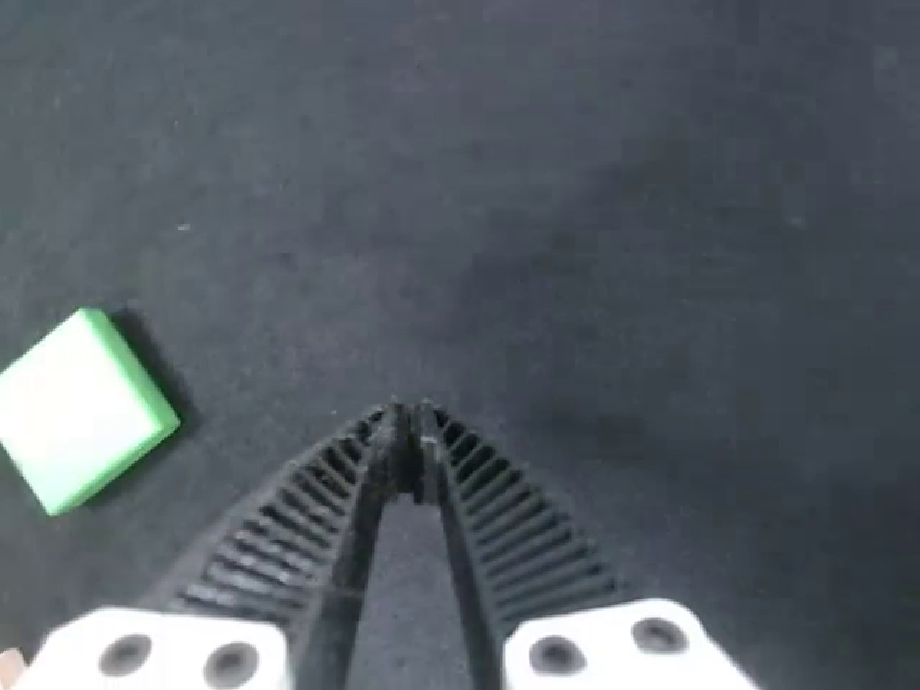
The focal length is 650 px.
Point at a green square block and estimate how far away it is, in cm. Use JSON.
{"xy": [84, 413], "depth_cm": 15.3}
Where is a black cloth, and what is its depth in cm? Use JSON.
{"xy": [614, 229], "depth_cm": 14.6}
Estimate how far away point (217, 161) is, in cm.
16.0
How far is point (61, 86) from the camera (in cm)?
16.7
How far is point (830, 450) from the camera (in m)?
0.138
